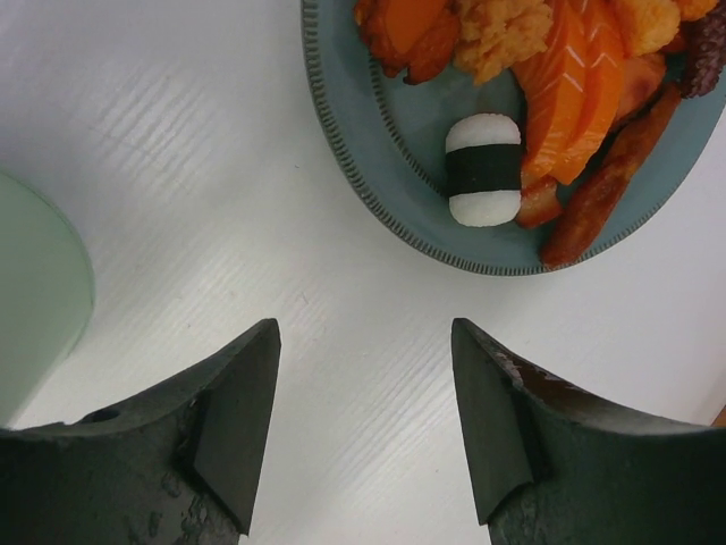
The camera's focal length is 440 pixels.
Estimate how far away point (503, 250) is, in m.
0.22
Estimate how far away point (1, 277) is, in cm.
18.2
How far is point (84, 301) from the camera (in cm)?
19.4
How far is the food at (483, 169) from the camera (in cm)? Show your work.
Physical size: about 4.8 cm
Endpoints: (483, 114), (483, 226)
Apparent size = 226 - 114 = 112 px
Depth = focal length * physical size / apparent size = 440 * 4.8 / 112 = 18.9 cm
